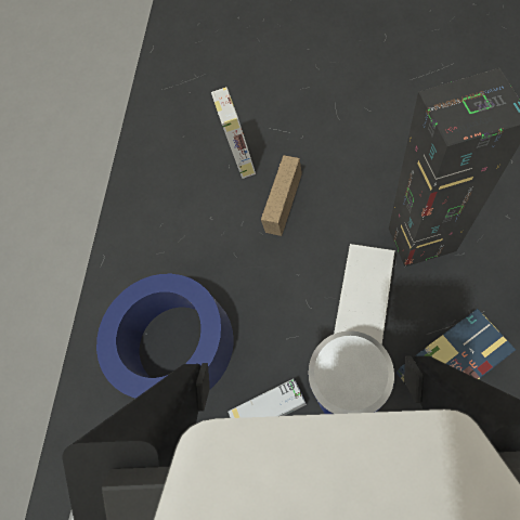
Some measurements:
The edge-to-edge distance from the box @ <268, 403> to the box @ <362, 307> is 0.04m.
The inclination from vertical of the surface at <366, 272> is 90°.
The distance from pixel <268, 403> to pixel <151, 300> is 0.14m.
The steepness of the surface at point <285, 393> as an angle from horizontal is 0°.
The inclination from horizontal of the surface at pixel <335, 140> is 0°.
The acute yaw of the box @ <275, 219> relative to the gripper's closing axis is 72°.
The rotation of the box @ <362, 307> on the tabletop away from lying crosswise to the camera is 76°.
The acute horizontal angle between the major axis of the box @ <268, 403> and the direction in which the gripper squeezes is 23°.
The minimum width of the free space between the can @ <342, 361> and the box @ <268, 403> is 0.01m.
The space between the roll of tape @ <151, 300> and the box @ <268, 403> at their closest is 0.03m.
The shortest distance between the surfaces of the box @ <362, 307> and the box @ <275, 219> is 0.07m.
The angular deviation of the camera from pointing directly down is 25°.
